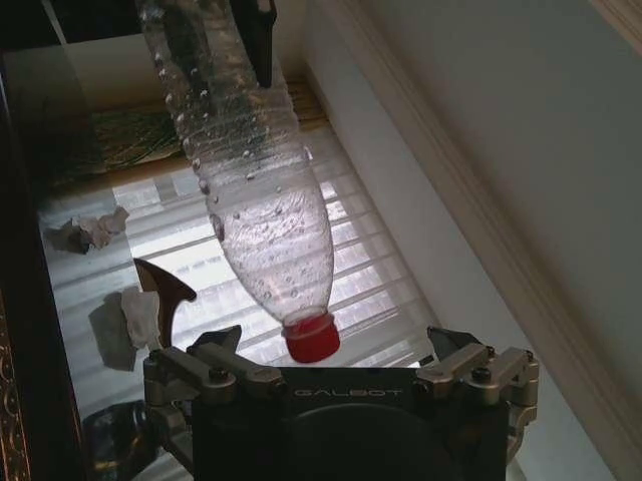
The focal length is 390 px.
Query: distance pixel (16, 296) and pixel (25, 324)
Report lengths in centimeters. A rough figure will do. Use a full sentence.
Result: The real-world distance between pixel (16, 296) and pixel (25, 324) is approximately 2 cm.
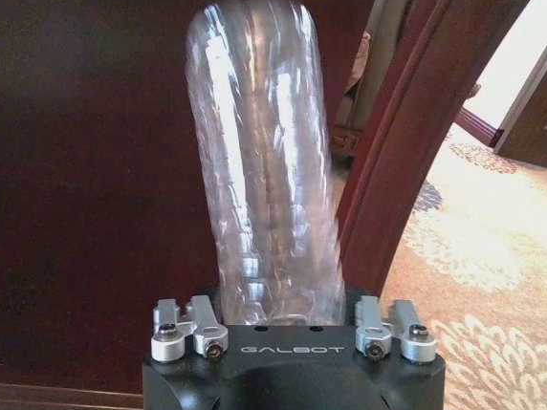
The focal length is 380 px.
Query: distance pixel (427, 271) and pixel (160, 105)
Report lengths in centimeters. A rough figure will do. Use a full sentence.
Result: The real-world distance between pixel (427, 271) and pixel (160, 105) is approximately 69 cm.
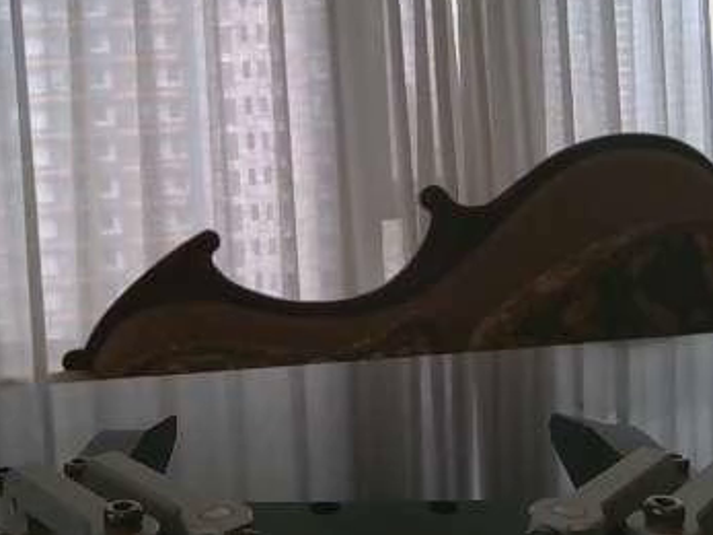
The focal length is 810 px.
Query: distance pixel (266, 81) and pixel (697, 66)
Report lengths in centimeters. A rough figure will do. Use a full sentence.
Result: The real-world distance between pixel (266, 81) and pixel (697, 66) is approximately 142 cm.
